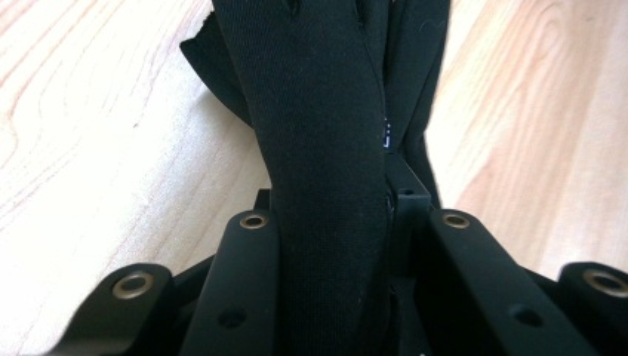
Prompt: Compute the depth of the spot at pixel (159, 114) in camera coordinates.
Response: The spot at pixel (159, 114) sits about 12.0 cm away.

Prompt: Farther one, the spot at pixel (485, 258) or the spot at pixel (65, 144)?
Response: The more distant is the spot at pixel (65, 144).

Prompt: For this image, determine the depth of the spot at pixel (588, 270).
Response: About 6.2 cm from the camera.

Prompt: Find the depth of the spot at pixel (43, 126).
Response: Close to 11.0 cm.

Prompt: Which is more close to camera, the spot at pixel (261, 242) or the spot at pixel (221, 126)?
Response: Should be the spot at pixel (261, 242).

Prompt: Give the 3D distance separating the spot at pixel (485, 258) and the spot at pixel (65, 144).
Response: Roughly 13.2 cm in a straight line.

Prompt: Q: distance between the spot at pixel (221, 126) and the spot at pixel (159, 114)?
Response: The distance is about 2.3 cm.

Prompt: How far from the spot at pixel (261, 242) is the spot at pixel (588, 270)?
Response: Roughly 6.6 cm in a straight line.

